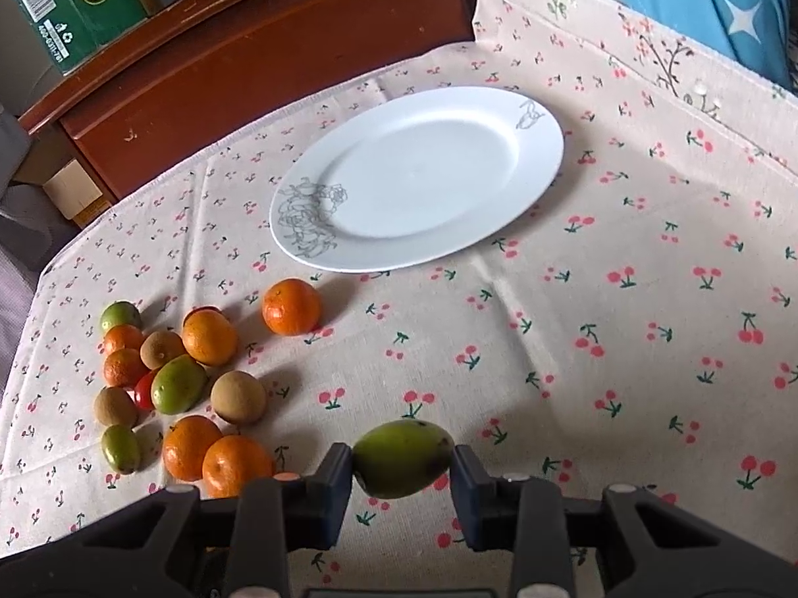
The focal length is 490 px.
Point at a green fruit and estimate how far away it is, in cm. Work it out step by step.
Position in the image: (401, 458)
Opposite edges: (391, 421), (415, 493)
Span in pixels = √((415 − 391)² + (493 − 421)²) = 76 px
True span ≈ 2.2 cm
Distance = focal length × true span ÷ span in pixels = 490 × 2.2 ÷ 76 = 14.2 cm
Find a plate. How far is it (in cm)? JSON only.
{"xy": [424, 174], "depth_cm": 31.8}
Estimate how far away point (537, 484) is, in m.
0.093
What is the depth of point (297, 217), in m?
0.320
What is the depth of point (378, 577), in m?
0.173
